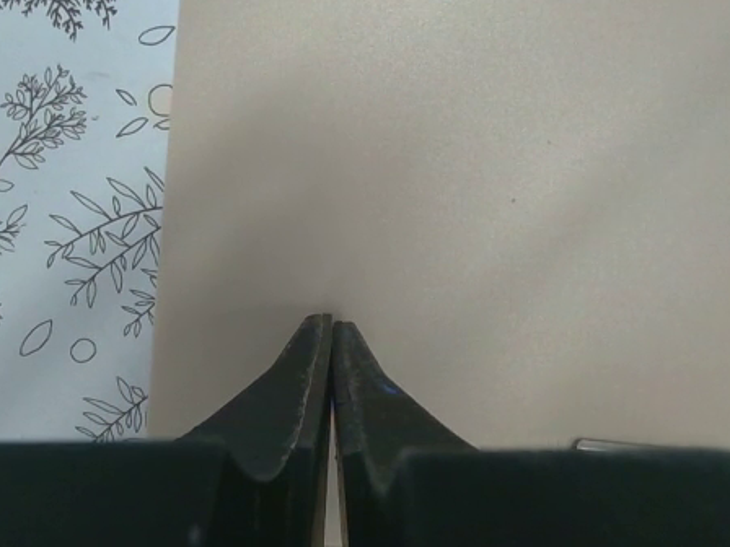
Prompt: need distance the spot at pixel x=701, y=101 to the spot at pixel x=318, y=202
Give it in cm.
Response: 9.0 cm

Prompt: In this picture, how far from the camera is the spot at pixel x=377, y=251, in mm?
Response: It's 149 mm away.

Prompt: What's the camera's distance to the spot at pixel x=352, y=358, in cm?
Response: Approximately 11.5 cm.

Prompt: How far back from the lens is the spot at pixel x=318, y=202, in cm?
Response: Depth: 14.6 cm.

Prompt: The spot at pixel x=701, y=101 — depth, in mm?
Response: 147 mm from the camera.

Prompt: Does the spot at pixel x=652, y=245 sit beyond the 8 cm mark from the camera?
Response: yes

